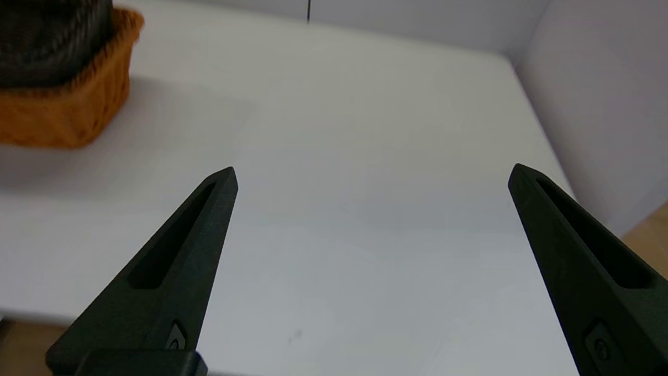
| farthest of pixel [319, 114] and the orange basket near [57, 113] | Pixel [319, 114] |
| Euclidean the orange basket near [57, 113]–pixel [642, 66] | 22.2 inches |
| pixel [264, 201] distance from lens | 13.8 inches |
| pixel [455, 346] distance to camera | 10.7 inches |
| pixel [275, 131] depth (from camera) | 16.6 inches |
